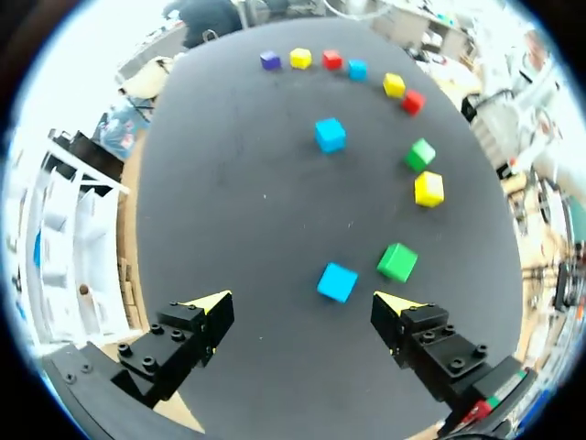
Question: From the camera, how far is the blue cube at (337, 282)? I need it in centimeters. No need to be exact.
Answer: 18

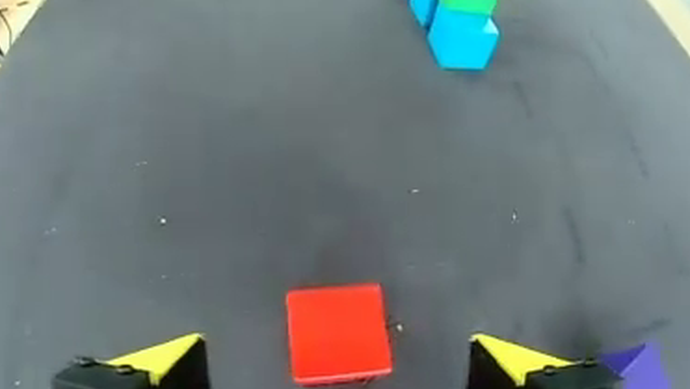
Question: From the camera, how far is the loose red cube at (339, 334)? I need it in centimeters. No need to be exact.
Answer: 12

